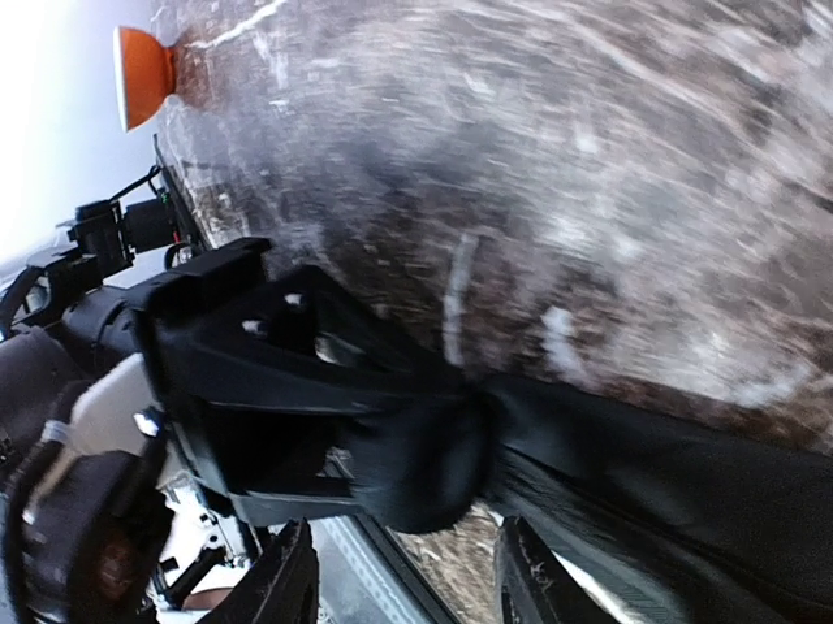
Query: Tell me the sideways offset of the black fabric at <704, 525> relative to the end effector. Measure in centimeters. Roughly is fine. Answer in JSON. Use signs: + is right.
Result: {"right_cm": 6}
